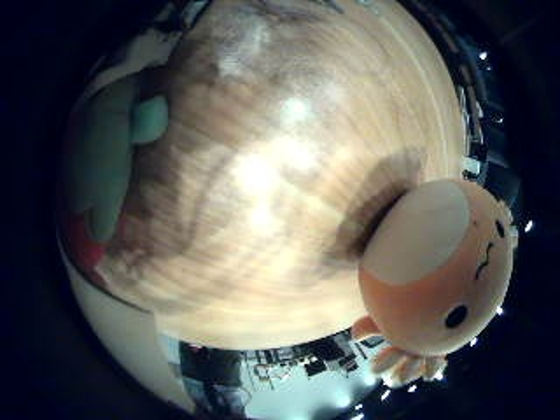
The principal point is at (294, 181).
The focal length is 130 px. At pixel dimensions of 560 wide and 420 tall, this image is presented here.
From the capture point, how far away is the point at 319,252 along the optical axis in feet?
0.250

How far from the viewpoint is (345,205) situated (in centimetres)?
6.9

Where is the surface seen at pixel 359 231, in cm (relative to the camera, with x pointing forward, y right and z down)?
(8.3, 4.7, 2.9)

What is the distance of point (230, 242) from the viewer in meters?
0.056

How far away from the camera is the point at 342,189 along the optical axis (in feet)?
0.213

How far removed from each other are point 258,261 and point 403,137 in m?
0.120

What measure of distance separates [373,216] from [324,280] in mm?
64

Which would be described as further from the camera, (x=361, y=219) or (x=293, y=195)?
(x=361, y=219)

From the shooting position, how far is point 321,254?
77 mm

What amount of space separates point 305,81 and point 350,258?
0.380ft

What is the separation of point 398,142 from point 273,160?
0.266ft

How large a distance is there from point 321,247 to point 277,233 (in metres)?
0.031

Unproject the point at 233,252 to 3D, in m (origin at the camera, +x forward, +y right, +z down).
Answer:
(0.058, -0.029, 0.031)

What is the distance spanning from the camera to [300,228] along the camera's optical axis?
65mm

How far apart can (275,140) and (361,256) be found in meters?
0.111

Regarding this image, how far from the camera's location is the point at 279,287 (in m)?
0.078

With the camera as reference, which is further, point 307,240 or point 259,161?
point 307,240

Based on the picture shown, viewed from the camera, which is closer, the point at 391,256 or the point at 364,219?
the point at 391,256

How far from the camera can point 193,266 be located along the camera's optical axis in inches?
2.11

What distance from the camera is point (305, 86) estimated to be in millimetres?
43

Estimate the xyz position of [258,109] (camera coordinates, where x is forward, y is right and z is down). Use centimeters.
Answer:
(4.2, -1.2, -2.9)
